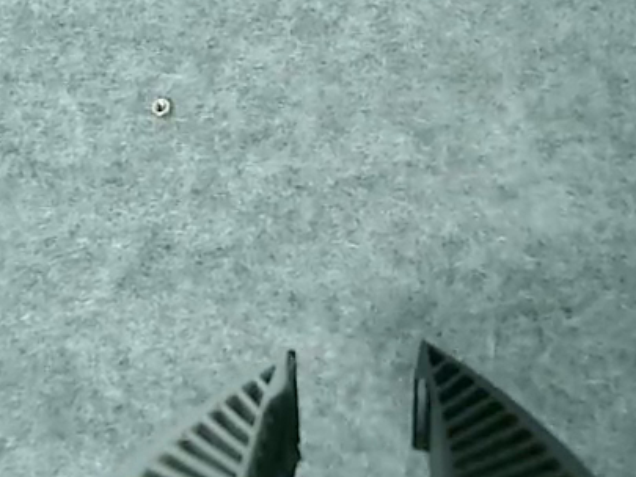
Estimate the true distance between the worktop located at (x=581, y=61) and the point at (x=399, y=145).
about 5.0 cm
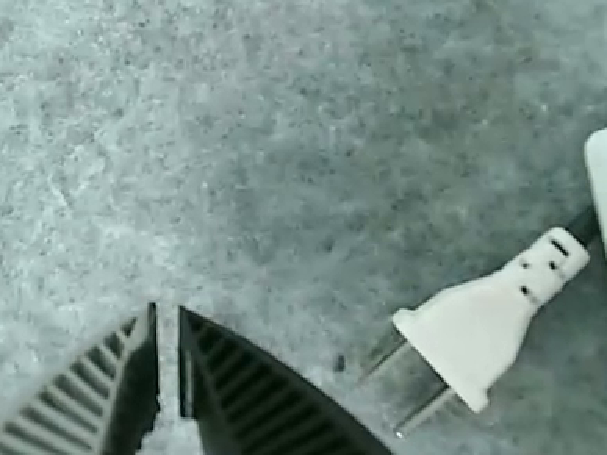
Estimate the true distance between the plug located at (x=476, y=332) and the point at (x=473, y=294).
about 0.7 cm
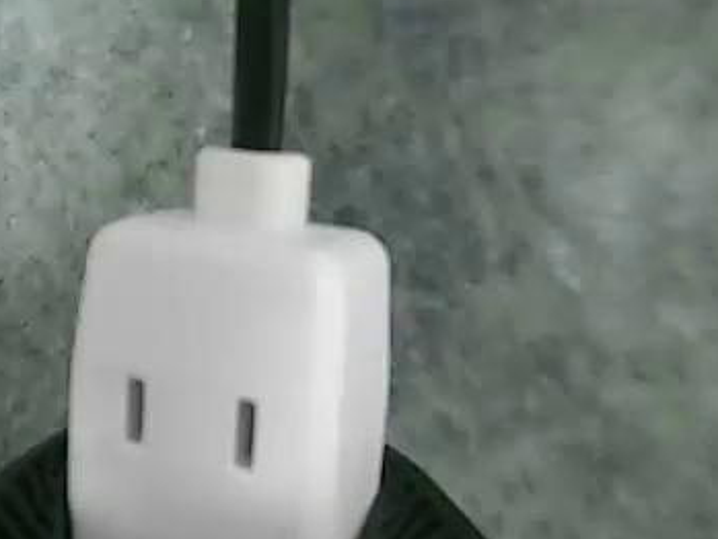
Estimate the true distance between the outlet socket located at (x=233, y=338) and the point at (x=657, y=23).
about 7.4 cm
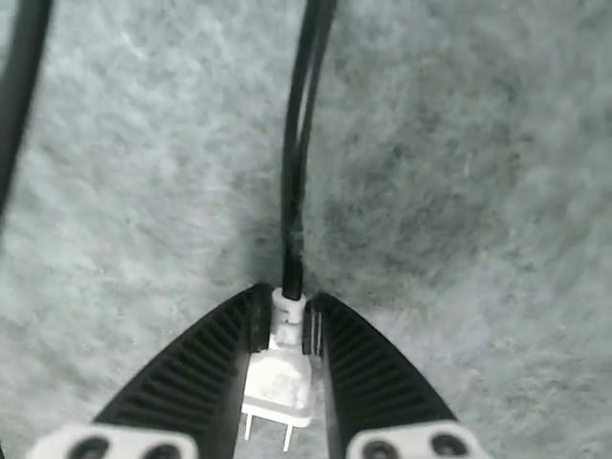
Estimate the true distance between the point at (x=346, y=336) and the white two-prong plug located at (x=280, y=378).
about 2.7 cm
